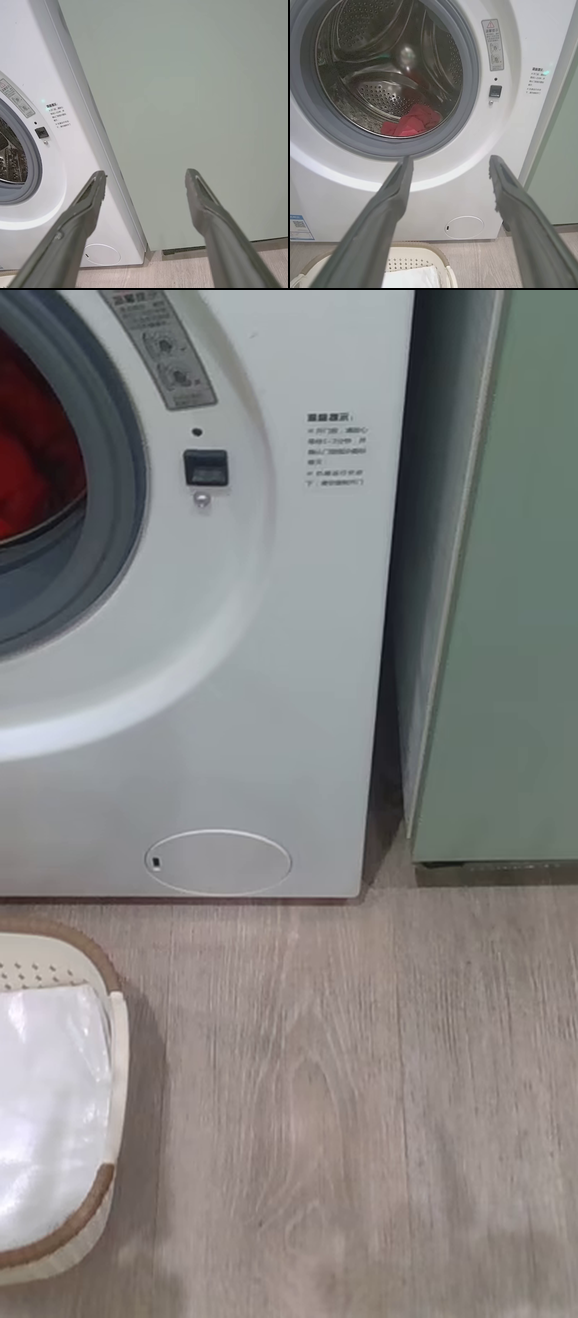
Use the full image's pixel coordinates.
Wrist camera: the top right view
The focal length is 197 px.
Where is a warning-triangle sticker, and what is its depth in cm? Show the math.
Pixel: (492, 44)
Edge pixels: (489, 19), (498, 70)
Size in pixels = √((498 − 489)² + (70 − 19)²) = 52 px
Actual size ≈ 8.2 cm
Depth = focal length × actual size ÷ size in pixels = 197 × 8.2 ÷ 52 = 31.1 cm
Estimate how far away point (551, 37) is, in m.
0.32
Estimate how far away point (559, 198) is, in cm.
54.3
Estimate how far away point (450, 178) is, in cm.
45.8
